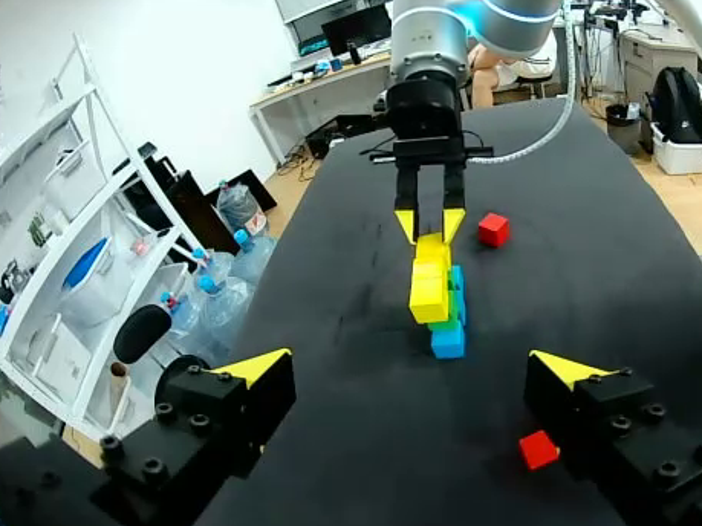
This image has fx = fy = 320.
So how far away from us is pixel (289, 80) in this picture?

108 in

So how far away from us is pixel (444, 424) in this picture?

11 in

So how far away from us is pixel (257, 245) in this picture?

56 in

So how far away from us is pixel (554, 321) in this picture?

12 in

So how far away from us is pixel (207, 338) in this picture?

51 in

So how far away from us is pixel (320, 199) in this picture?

27 in

